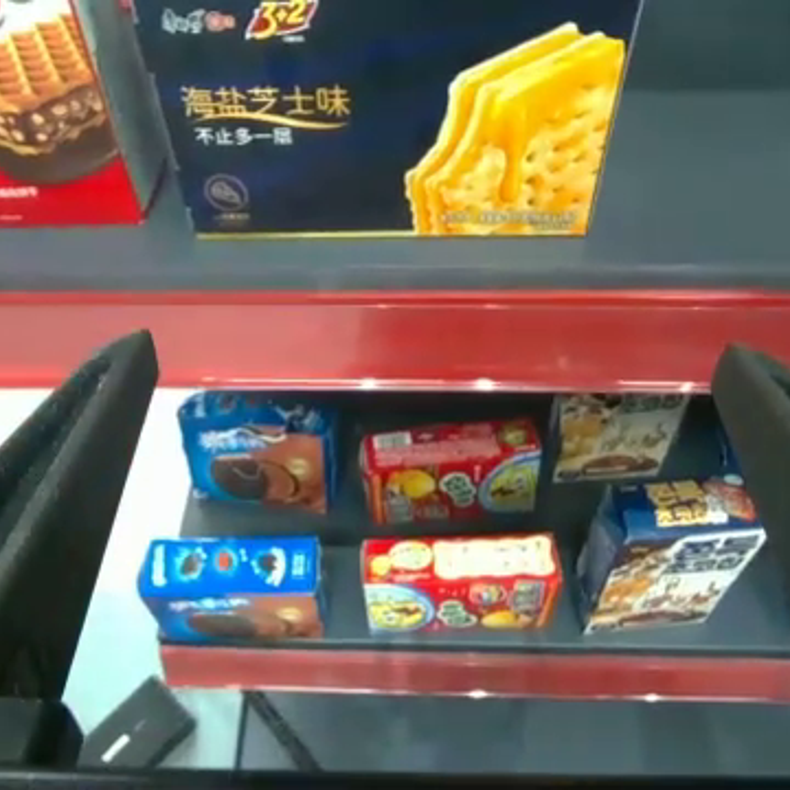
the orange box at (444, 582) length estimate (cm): 15.1
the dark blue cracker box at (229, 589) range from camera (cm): 55.3
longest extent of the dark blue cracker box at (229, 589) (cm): 14.0
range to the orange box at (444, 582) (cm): 56.0
